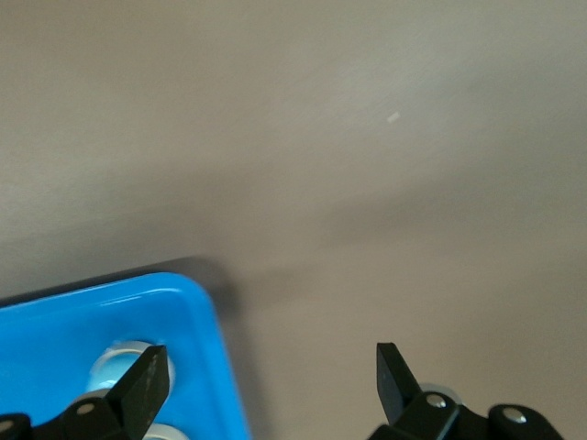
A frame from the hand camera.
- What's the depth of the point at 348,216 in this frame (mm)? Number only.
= 305
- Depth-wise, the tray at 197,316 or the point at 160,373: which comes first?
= point at 160,373
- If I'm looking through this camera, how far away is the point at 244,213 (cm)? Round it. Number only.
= 30
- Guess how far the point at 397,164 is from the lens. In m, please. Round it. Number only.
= 0.30
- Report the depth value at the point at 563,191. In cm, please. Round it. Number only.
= 32
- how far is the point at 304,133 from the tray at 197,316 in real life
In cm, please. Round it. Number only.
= 17
